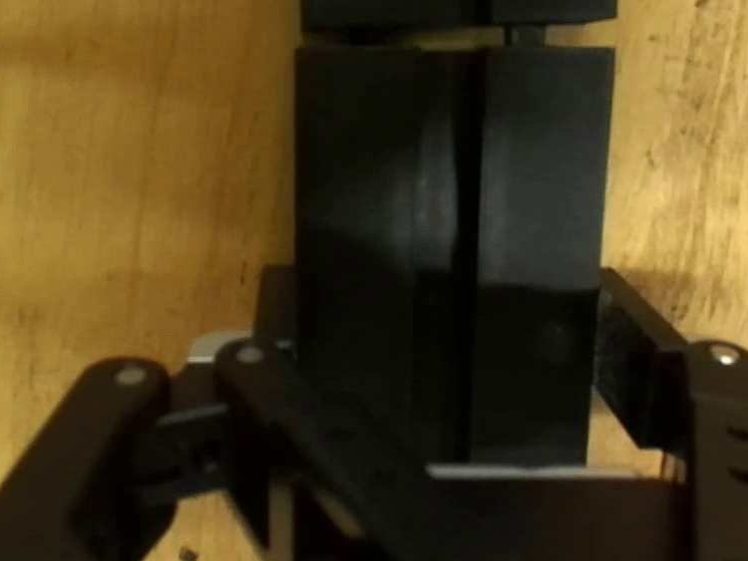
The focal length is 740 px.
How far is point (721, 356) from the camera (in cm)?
12.0
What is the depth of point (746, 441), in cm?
9.3
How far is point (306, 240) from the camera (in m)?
0.141
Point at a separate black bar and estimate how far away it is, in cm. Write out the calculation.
Location: (547, 86)
Endpoints: (478, 251), (597, 258)
Span in pixels = sqrt((597 - 478)^2 + (258 - 251)^2) = 119 px
True span: about 2.3 cm
Distance from the camera = focal length * true span / span in pixels = 740 * 2.3 / 119 = 14.3 cm
